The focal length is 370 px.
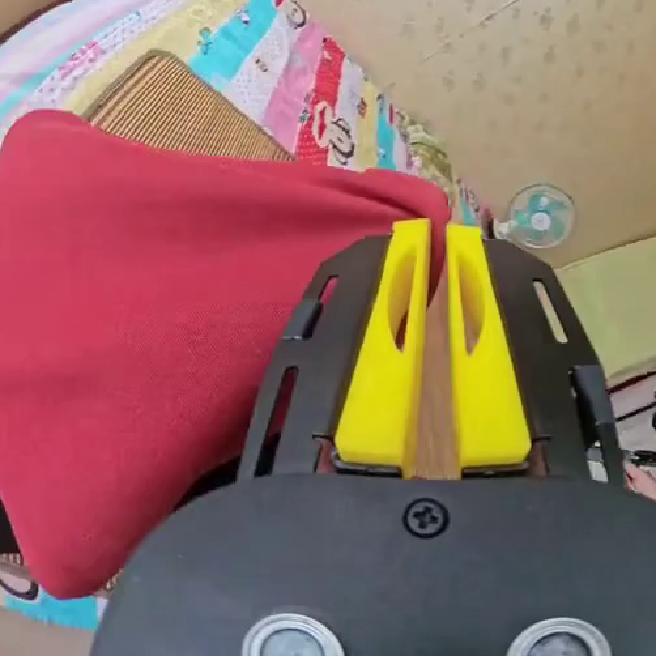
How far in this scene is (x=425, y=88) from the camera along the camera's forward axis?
1.54m

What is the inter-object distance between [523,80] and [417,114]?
613mm

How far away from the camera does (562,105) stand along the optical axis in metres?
1.46

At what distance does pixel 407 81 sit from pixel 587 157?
4.194 ft

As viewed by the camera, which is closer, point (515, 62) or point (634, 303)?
point (515, 62)

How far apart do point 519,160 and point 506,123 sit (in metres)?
0.29

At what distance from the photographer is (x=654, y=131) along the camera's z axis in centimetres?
141.7

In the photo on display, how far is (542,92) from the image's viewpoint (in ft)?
4.66

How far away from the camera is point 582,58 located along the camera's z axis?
3.916 feet

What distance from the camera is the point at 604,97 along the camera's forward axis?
133.8cm

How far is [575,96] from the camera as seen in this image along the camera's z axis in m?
1.39

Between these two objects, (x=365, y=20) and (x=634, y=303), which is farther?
(x=634, y=303)

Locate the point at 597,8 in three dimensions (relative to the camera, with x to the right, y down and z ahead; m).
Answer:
(1.209, -1.506, 0.945)

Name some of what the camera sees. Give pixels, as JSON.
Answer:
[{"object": "red long sleeve", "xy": [150, 324]}]

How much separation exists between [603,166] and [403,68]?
1492mm

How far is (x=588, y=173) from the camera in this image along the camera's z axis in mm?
1790

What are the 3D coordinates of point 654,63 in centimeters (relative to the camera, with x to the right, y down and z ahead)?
(171.9, -139.3, 106.5)

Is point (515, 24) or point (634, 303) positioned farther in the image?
point (634, 303)
